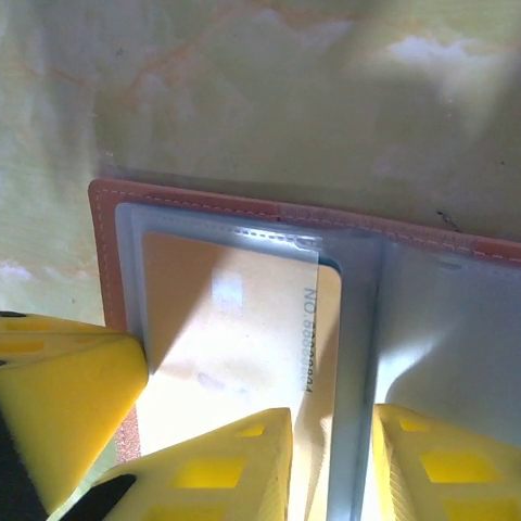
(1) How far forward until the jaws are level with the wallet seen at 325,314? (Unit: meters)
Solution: 0.007 m.
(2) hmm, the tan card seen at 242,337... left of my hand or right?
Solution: Left.
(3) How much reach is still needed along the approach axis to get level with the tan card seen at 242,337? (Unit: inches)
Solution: 0.6 in.
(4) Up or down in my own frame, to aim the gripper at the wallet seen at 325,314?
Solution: Up.
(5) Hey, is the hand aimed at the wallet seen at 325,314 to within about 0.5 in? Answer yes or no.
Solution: No.
